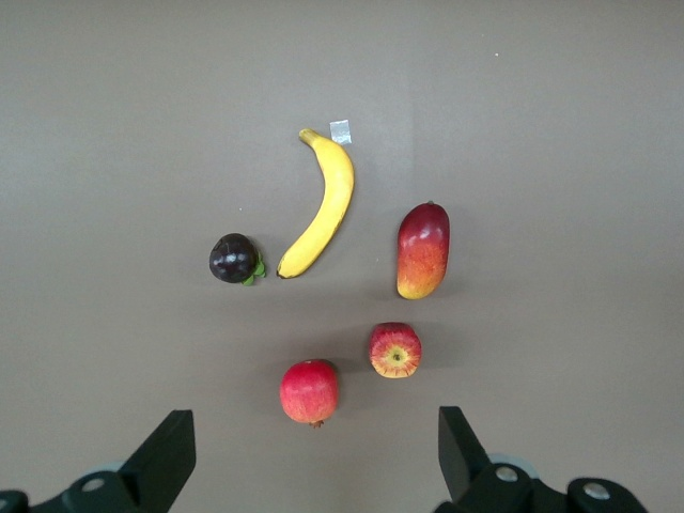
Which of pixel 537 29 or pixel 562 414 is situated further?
pixel 562 414

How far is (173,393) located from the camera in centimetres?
58.9

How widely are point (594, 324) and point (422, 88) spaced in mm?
390

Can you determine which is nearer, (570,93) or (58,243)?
(570,93)

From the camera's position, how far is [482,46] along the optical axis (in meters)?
0.511

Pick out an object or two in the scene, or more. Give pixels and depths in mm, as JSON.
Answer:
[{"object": "banana", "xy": [323, 206], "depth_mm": 513}, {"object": "pomegranate", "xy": [309, 391], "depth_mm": 514}, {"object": "apple", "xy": [397, 348], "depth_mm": 511}]

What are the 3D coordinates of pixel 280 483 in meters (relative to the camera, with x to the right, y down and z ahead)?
(-0.095, 0.328, 0.607)

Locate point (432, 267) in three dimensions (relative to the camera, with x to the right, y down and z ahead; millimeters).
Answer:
(105, 8, 499)

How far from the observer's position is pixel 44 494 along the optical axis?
0.619 meters

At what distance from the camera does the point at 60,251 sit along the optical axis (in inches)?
22.12

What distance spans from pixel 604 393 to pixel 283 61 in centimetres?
62.1

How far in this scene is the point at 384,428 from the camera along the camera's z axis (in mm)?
588

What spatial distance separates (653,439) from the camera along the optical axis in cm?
58.0

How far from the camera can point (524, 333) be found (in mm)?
563

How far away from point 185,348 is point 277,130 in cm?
32.4

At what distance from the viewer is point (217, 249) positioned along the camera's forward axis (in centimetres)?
50.8

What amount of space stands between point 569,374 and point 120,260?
637 millimetres
